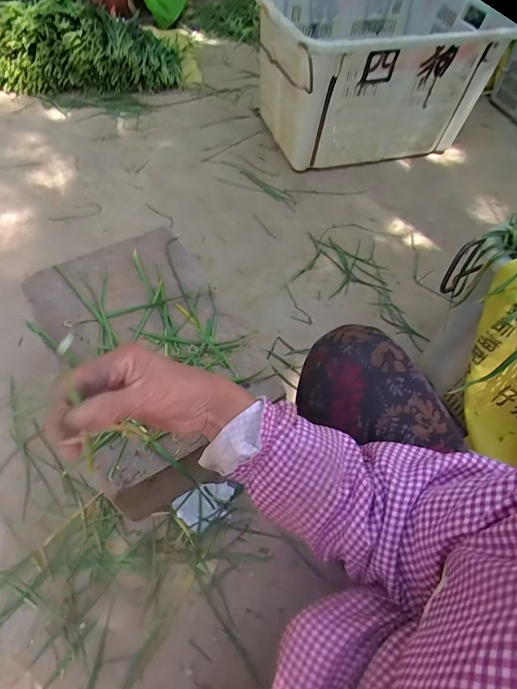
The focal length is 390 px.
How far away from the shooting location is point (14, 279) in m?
0.947

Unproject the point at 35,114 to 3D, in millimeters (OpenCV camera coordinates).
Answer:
(-770, -793, 1318)

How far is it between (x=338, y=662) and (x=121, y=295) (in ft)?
1.928

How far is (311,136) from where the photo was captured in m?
1.062

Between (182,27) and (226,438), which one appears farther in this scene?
(182,27)

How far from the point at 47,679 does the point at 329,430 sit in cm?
58.6

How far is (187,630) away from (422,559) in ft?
1.564

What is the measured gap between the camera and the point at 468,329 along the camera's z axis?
0.731 metres

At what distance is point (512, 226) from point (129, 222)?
2.974 ft

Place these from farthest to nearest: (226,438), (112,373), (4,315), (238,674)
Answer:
1. (4,315)
2. (238,674)
3. (226,438)
4. (112,373)

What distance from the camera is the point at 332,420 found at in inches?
15.83

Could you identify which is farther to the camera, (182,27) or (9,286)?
(182,27)

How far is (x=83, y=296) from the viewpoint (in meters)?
0.667

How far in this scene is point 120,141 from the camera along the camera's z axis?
125.2 centimetres

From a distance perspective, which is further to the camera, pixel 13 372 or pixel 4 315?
pixel 4 315

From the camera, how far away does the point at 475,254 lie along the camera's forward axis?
0.632 metres

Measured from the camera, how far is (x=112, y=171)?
1191 mm

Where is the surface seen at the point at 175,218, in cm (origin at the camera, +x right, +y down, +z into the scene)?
(-23.7, -35.5, 109.2)

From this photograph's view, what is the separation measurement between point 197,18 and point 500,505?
76.13 inches

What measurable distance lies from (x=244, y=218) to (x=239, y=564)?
88.2 centimetres

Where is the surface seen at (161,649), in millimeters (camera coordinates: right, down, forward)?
(-149, 467, 579)

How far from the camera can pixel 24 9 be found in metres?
1.198

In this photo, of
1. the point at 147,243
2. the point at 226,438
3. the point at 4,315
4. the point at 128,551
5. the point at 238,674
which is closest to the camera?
the point at 226,438
